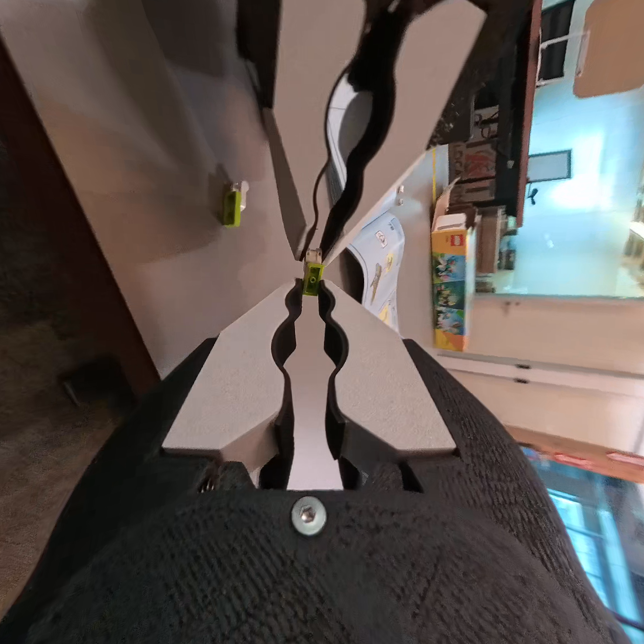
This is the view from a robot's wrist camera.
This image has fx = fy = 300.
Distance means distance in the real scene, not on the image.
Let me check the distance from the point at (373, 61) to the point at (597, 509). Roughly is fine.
Around 6.2 m.
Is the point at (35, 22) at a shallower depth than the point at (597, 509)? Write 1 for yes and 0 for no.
1
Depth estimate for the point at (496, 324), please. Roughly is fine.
Around 4.1 m.
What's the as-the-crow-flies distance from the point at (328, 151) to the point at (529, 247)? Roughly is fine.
Around 4.3 m.
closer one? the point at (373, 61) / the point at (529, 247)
The point at (373, 61).
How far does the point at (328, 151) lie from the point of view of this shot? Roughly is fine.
Around 0.1 m.
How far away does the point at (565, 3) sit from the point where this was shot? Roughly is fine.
Around 1.7 m.
